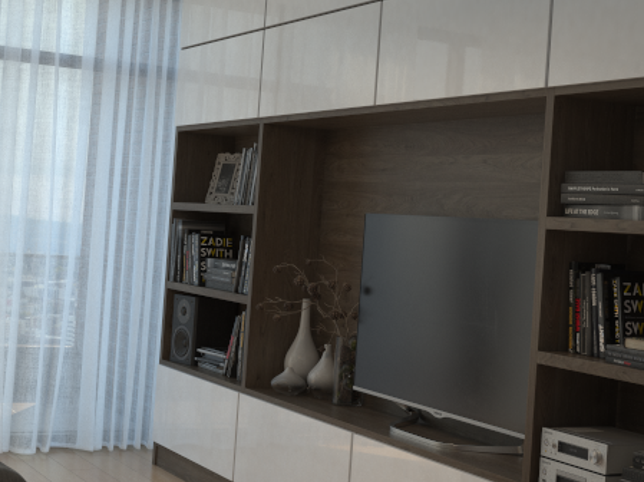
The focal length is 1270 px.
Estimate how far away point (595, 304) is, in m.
3.763
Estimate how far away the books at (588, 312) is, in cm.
371.1
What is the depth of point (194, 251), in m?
6.286
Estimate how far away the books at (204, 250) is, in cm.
626.9
